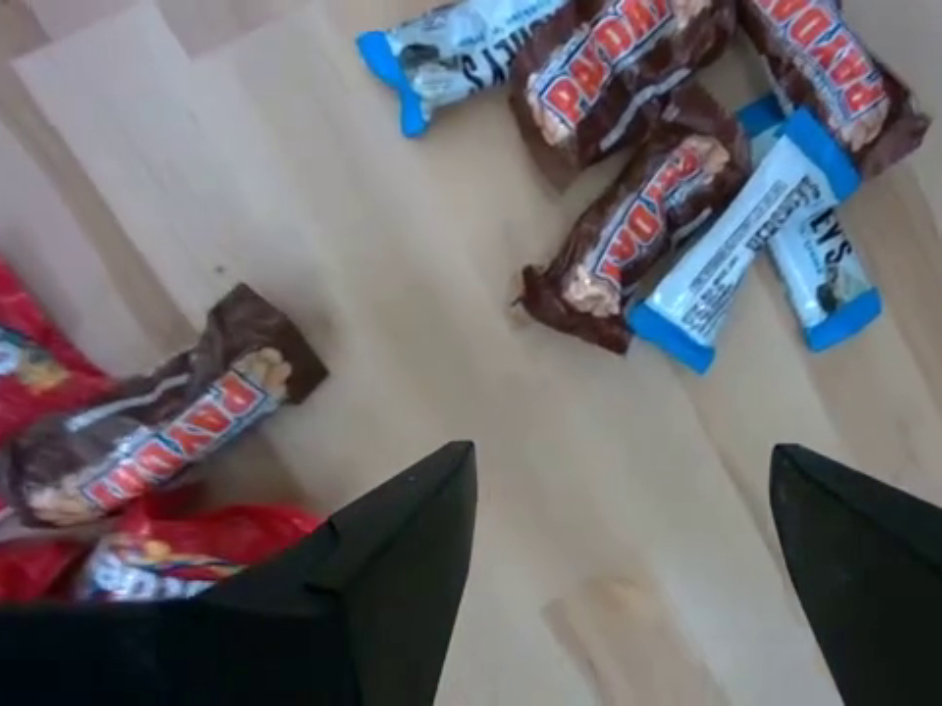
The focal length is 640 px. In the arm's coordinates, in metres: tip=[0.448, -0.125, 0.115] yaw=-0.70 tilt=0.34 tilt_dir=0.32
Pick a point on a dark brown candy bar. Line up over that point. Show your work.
Dark brown candy bar: pixel (95, 457)
Where the gripper would land: (539, 393)
Offset right in the image ≈ -0.132 m
Offset up in the image ≈ -0.013 m
Image right, in the arm's axes = (cos(yaw), sin(yaw)) = (cos(-0.70), sin(-0.70)) = (0.765, -0.644)
Image up, in the arm's axes = (-sin(yaw), cos(yaw)) = (0.644, 0.765)
Move = offset right × image right + offset up × image up = -0.132 × (0.765, -0.644) + (-0.013) × (0.644, 0.765) = (-0.109, 0.075) m
Target = tip + move = (0.448, -0.125) + (-0.109, 0.075) = (0.339, -0.050) m
Distance to move = √((-0.109)² + 0.075²) = 0.132 m
Lined up to begin with (within 0.02 m)? 0.132 ≥ 0.02, so no
